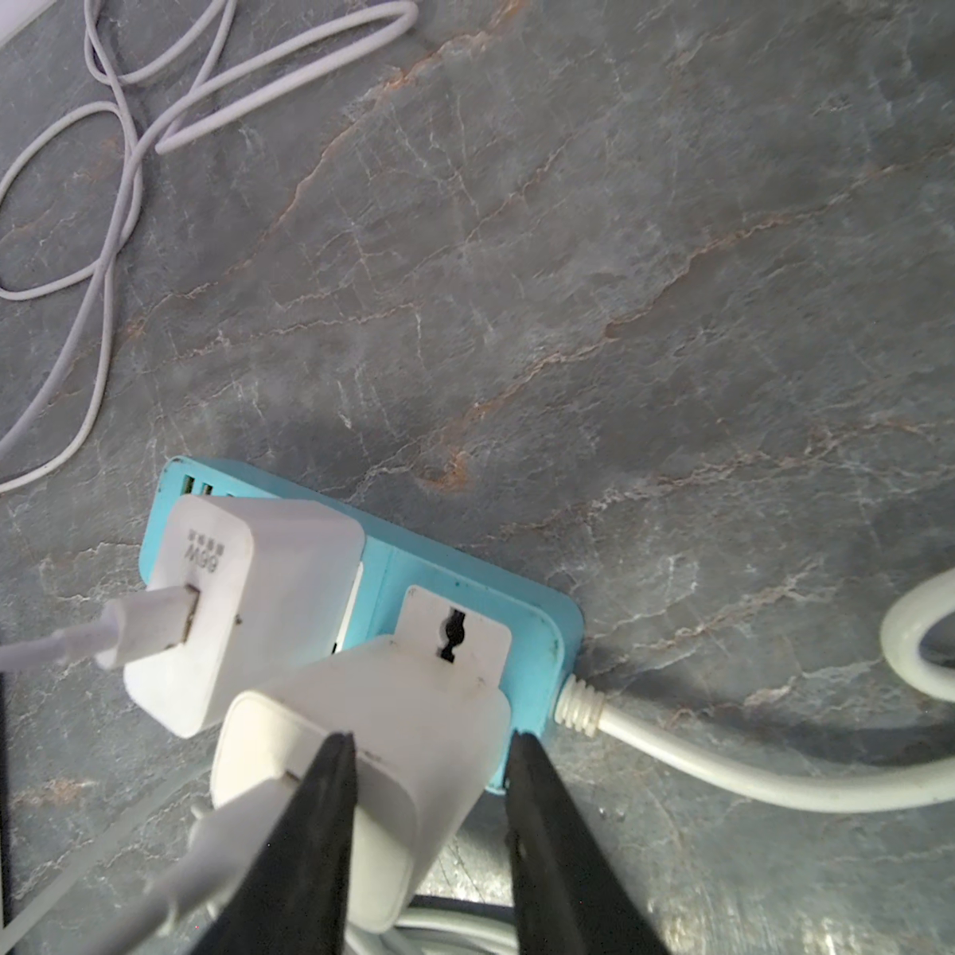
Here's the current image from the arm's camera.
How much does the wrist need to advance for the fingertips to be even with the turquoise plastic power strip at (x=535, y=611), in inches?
Roughly 2 in ahead of the tips.
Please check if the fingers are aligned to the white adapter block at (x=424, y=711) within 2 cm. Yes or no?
yes
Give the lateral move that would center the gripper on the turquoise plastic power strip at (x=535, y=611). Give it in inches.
Estimate: 1 in right.
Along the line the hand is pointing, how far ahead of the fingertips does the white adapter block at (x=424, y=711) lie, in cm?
Around 2 cm forward.
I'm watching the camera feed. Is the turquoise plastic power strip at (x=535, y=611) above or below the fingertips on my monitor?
The turquoise plastic power strip at (x=535, y=611) appears above the fingertips in the picture.
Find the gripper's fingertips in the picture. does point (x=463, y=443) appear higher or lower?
In the picture, point (x=463, y=443) appears higher than the gripper's fingertips.
